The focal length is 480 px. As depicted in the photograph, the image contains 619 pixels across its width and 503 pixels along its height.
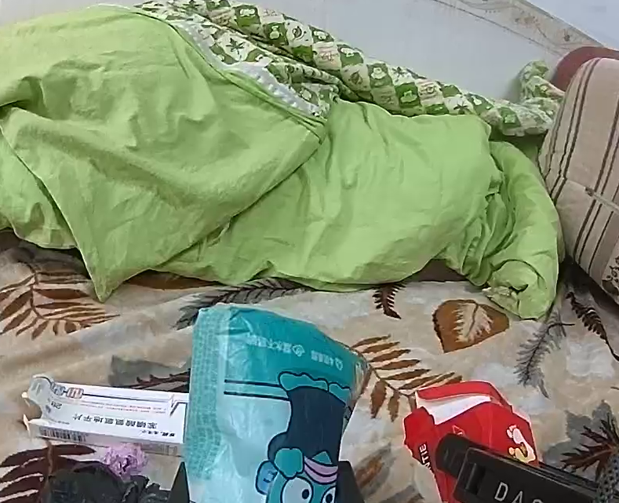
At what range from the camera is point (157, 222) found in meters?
0.491

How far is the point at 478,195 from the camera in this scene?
2.206ft

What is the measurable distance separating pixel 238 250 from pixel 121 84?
0.239 metres

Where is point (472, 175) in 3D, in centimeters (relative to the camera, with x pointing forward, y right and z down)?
(67.0, 23.5, -11.7)

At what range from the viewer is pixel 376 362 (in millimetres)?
444

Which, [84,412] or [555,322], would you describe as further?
[555,322]

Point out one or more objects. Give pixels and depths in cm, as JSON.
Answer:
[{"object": "teal tissue pack", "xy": [268, 457], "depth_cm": 9.0}, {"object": "bunched green duvet", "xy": [190, 158], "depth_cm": 52.1}]

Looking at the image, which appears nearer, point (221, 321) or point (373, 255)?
point (221, 321)

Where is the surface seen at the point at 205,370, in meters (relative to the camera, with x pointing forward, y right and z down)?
(0.098, -0.022, 0.025)

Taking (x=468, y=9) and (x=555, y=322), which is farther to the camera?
(x=468, y=9)

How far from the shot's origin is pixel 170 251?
503 mm

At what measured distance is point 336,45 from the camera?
0.761 m

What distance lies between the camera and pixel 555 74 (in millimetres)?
1067

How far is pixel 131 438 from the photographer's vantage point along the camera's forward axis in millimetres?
271

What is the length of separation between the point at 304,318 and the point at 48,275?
0.285 m

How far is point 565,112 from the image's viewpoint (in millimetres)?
692

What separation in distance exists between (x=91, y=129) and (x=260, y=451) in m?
0.470

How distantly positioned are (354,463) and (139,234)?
1.035 ft
